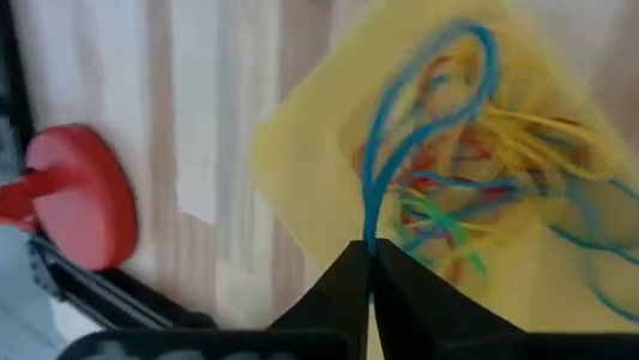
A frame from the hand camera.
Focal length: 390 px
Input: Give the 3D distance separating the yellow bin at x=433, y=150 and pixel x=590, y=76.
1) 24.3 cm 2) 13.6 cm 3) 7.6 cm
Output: 3)
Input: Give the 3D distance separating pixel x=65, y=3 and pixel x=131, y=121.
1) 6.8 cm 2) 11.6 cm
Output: 2)
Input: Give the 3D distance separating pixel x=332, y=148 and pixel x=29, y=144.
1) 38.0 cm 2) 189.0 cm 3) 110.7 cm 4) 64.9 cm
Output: 1)
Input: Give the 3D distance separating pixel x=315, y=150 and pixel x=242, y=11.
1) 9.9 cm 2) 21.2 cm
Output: 1)
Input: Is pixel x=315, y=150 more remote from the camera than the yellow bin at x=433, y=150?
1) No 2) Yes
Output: 2)
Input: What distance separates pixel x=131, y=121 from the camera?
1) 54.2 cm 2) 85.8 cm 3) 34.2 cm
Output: 3)
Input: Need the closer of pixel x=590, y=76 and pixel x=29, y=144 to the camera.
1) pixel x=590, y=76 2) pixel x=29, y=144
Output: 1)
